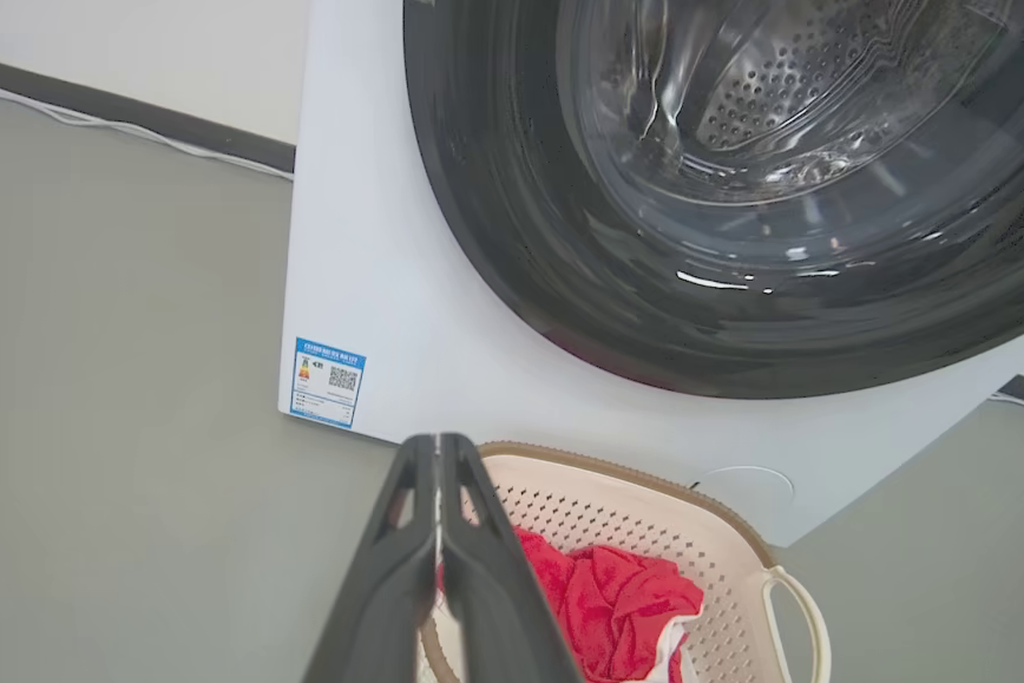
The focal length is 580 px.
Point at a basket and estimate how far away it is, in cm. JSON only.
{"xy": [576, 498], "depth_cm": 55.7}
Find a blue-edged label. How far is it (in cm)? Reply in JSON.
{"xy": [330, 368], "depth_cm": 60.5}
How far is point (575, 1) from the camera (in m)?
0.352
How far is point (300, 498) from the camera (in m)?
0.612
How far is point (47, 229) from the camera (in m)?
0.789
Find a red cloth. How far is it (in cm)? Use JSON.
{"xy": [618, 592], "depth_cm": 52.6}
